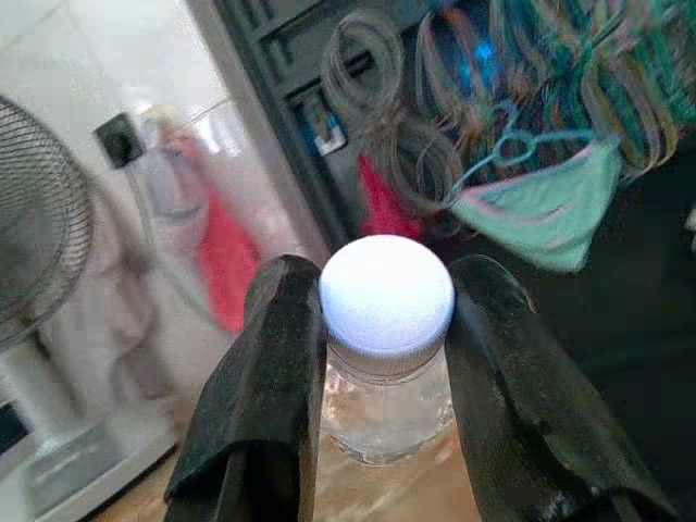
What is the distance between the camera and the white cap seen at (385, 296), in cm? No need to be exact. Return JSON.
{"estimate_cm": 9}

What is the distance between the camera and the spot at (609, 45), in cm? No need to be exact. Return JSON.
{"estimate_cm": 61}

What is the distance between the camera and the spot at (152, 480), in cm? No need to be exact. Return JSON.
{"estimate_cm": 55}

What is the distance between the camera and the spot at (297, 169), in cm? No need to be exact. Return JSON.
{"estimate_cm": 84}

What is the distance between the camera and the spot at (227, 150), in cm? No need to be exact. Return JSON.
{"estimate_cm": 81}

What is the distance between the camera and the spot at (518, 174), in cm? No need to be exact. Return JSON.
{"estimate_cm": 70}

